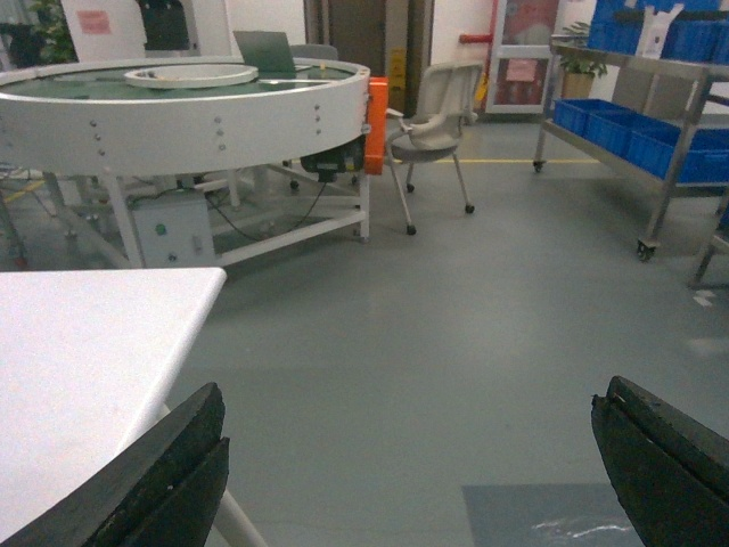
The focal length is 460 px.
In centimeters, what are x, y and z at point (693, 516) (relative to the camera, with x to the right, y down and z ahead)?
(5.2, 3.8, 7.6)

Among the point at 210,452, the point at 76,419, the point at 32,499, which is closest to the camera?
the point at 210,452

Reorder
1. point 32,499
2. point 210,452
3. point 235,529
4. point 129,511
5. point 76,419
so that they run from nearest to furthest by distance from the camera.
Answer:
point 129,511 < point 210,452 < point 32,499 < point 76,419 < point 235,529

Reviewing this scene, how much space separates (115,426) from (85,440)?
0.02m

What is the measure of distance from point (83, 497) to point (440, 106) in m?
2.46

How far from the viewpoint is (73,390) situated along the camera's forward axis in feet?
1.50

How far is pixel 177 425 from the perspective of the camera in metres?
0.08

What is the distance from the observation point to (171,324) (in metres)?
0.55

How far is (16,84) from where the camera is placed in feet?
6.40

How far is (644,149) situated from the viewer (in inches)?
92.20

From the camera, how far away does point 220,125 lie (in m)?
1.52

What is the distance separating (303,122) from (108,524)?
1.75 meters

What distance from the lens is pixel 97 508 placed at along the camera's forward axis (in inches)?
2.53

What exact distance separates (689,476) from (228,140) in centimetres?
165.7

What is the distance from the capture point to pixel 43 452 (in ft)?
1.29

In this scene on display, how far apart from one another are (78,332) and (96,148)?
1187 mm

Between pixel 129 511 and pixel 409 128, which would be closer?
pixel 129 511

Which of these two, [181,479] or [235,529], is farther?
[235,529]

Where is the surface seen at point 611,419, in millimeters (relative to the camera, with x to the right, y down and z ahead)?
(49, 28, 96)

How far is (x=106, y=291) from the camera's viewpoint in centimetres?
61.9

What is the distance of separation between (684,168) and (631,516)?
2517 mm

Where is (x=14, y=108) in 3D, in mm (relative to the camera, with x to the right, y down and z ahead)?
(-1148, -566, 1455)

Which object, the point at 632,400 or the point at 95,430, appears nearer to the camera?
the point at 632,400
